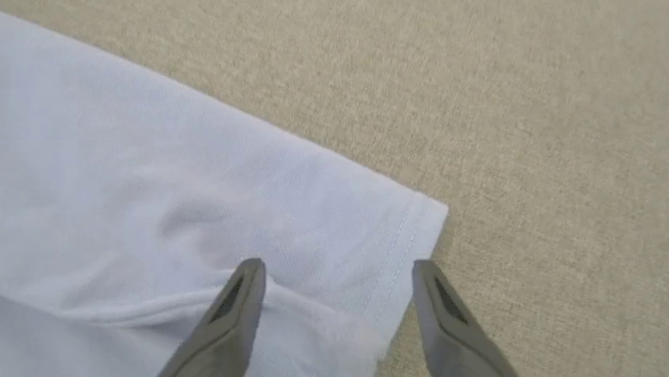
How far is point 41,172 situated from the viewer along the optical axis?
171mm

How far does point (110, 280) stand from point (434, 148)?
0.16 meters

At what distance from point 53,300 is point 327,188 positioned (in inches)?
4.86

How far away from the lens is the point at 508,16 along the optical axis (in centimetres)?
25.1

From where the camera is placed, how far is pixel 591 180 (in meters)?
0.20

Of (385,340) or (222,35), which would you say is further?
(222,35)

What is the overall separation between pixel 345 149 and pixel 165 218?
0.09 meters

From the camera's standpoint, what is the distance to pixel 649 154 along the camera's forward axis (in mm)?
213

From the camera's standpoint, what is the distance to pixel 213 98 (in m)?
0.19

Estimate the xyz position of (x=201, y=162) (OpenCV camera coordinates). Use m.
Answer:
(-0.061, -0.012, 0.178)

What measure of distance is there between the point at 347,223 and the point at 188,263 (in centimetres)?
7.1

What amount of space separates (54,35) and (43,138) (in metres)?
0.06

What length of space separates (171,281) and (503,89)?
199 mm

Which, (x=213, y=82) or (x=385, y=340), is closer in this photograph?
(x=385, y=340)

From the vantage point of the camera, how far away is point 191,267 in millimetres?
161

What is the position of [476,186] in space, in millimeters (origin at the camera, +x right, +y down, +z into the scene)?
(71, -1, 192)

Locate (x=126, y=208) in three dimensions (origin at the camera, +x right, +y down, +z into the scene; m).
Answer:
(-0.090, 0.009, 0.167)

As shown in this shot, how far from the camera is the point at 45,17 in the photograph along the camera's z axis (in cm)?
21.3

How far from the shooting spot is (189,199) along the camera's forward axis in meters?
0.17

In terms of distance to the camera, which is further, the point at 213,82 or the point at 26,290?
the point at 213,82

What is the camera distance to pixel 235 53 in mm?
213
